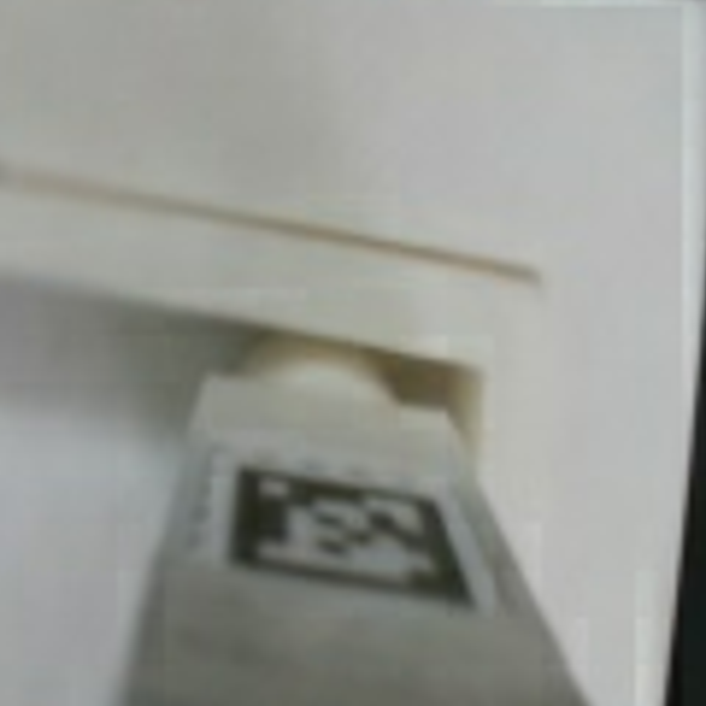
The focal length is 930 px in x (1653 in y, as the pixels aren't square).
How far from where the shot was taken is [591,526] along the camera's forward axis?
0.121 m

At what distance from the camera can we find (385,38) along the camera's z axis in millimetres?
115

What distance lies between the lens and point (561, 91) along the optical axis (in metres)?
0.117

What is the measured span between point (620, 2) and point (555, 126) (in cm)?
1.1

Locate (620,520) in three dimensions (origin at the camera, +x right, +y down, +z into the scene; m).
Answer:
(0.034, 0.012, 0.121)

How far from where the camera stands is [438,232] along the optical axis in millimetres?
117

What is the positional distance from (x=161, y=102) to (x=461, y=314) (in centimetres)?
4.0

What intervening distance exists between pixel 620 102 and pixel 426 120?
0.024 m

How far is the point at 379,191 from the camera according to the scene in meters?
0.116

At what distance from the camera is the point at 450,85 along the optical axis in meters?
0.116

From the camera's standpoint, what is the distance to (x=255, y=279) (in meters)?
0.116

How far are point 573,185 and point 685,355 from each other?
19 mm

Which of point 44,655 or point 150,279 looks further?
point 44,655

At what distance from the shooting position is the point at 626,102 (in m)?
0.117

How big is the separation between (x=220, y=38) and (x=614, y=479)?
5.9 centimetres

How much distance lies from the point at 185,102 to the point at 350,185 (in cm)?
2.1

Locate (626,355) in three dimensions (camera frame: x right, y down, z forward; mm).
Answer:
(35, 0, 120)

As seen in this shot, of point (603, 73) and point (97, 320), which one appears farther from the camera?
point (97, 320)

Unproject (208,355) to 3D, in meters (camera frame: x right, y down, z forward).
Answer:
(-0.022, 0.000, 0.142)

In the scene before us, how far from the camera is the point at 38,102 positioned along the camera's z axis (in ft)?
0.372
